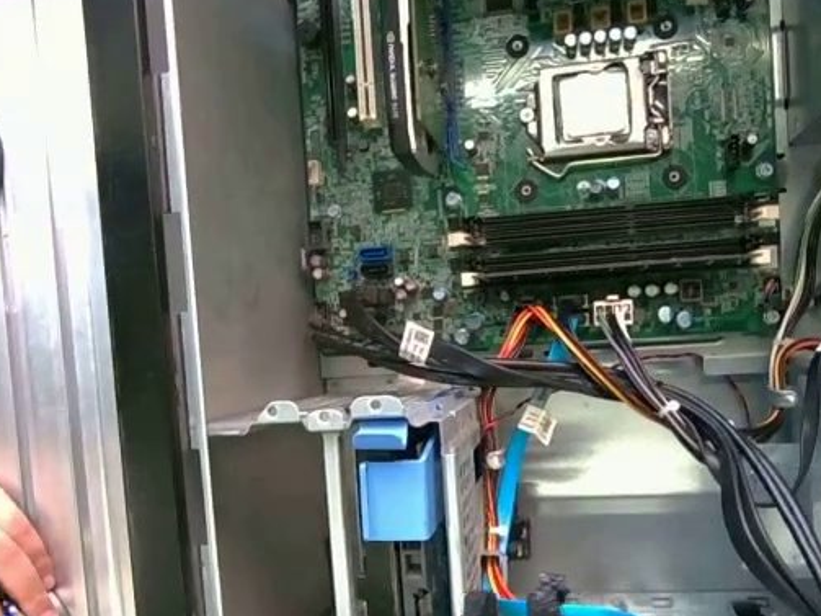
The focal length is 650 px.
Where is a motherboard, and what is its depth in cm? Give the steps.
Position in the image: (547, 136)
Edges: (308, 158), (778, 152)
Apparent size = sqrt((778 - 308)^2 + (158 - 152)^2) = 470 px
Real size: about 24.6 cm
Distance = focal length * real size / apparent size = 650 * 24.6 / 470 = 34.0 cm
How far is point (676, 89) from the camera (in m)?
0.32
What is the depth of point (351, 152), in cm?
35.2
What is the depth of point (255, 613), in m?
0.27
